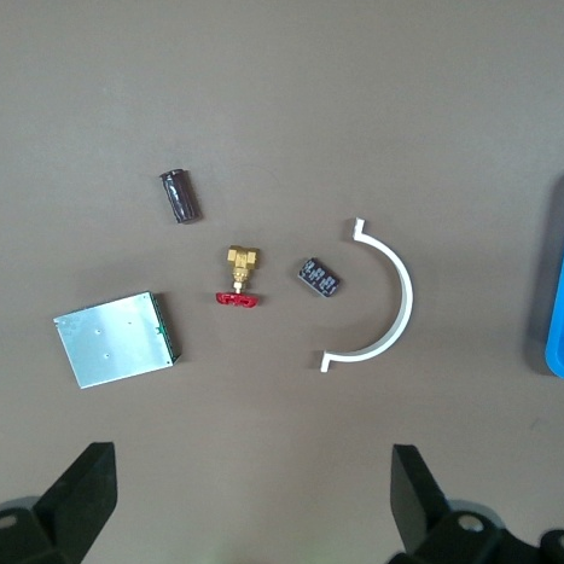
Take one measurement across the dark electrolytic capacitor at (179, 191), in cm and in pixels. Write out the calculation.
Real span ≈ 6.5 cm
Edge pixels: (171, 170), (191, 222)
Span in the image = sqrt((191 - 171)^2 + (222 - 170)^2) = 56 px
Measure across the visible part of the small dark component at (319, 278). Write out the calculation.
Real span ≈ 5.0 cm
Edge pixels: (303, 264), (335, 291)
Span in the image = sqrt((335 - 303)^2 + (291 - 264)^2) = 42 px
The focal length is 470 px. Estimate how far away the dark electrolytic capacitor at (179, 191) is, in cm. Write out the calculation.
Depth = focal length * real span / span in the image = 470 * 6.5 / 56 = 54.6 cm
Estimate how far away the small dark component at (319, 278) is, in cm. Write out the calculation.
Depth = focal length * real span / span in the image = 470 * 5.0 / 42 = 56.0 cm
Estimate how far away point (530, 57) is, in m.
0.537
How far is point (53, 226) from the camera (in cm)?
59.8
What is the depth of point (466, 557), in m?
0.093
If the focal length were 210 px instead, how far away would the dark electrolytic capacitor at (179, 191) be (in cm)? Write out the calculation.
Depth = focal length * real span / span in the image = 210 * 6.5 / 56 = 24.4 cm
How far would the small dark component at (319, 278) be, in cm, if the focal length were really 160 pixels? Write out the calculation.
Depth = focal length * real span / span in the image = 160 * 5.0 / 42 = 19.0 cm
